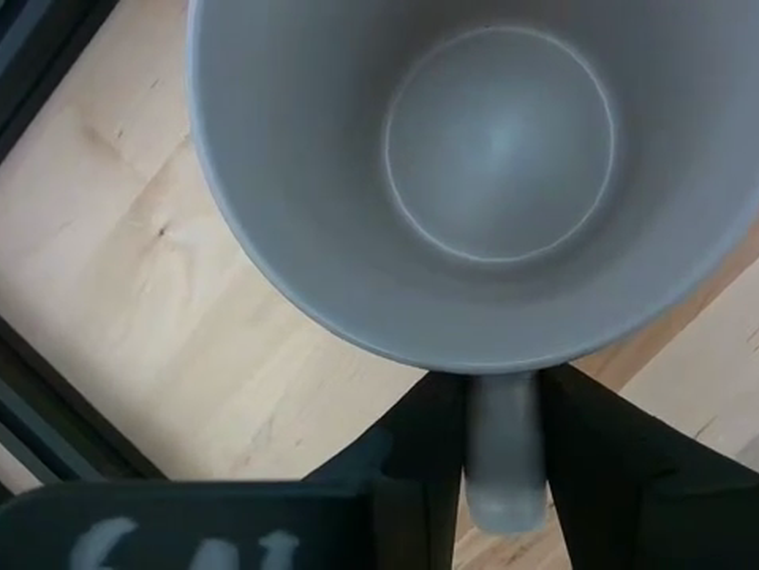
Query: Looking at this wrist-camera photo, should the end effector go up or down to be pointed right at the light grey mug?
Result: Up.
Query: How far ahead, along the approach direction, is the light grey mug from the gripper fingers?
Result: 3.6 centimeters.
